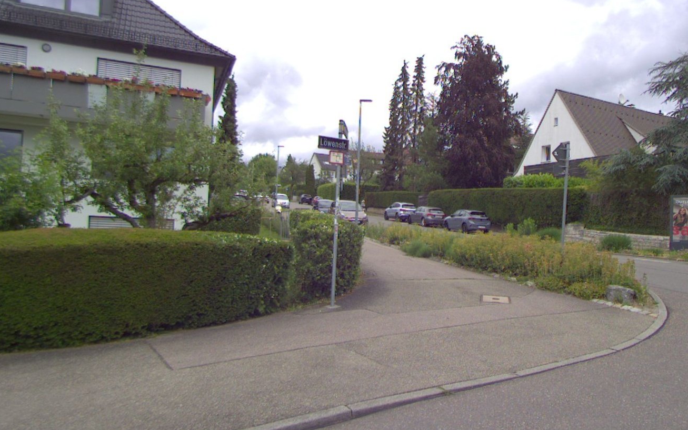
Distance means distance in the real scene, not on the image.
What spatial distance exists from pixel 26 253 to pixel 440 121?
2087 inches

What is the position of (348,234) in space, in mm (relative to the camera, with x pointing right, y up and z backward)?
(96, -350, -9634)

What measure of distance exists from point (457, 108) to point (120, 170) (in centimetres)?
4730

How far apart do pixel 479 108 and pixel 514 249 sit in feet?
150

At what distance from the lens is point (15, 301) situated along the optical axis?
601 centimetres

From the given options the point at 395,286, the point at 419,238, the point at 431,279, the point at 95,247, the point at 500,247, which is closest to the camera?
the point at 95,247

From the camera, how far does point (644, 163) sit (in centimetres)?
2476

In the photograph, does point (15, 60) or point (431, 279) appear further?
point (15, 60)

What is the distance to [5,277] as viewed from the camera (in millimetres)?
5953

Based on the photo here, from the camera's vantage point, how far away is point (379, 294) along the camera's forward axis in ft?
29.0

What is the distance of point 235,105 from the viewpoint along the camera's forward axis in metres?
55.0

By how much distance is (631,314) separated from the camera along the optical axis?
762 cm

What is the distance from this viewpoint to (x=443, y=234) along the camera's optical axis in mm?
16297

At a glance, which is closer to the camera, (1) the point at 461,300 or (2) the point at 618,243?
(1) the point at 461,300

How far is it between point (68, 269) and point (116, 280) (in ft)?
1.65

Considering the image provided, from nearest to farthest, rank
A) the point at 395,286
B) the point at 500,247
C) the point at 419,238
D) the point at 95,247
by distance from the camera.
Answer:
the point at 95,247, the point at 395,286, the point at 500,247, the point at 419,238

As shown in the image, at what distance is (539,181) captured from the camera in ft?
110

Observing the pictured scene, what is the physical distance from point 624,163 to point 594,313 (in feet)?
70.7

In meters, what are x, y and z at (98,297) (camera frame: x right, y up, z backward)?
(-2.86, -0.93, -6.38)

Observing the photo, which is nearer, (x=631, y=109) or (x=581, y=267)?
(x=581, y=267)

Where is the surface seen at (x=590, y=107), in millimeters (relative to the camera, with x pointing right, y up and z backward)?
(20481, 8544, -41308)

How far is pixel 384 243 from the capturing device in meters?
18.7

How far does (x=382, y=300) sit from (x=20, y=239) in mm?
4884
